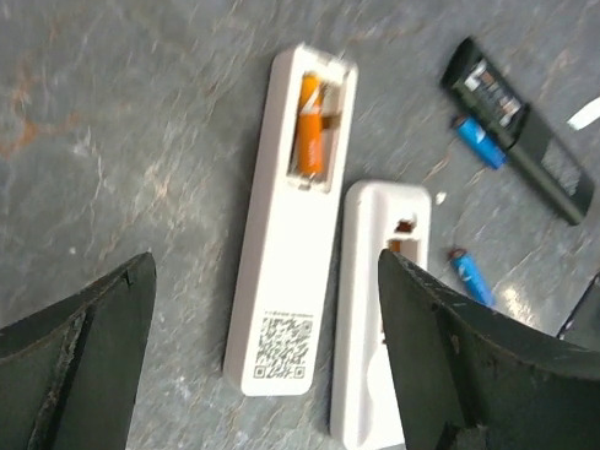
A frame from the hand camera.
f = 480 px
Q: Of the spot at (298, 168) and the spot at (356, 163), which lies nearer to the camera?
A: spot at (298, 168)
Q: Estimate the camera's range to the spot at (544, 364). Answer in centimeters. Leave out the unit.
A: 7
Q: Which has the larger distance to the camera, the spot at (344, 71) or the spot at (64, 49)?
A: spot at (344, 71)
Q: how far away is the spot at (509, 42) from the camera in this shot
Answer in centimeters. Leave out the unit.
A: 31
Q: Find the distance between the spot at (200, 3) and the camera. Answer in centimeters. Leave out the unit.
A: 20
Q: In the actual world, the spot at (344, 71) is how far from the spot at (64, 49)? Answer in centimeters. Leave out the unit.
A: 12
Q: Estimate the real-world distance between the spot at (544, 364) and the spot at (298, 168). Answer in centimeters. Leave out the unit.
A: 15
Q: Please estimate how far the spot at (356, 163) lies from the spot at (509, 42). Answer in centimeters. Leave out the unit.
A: 15
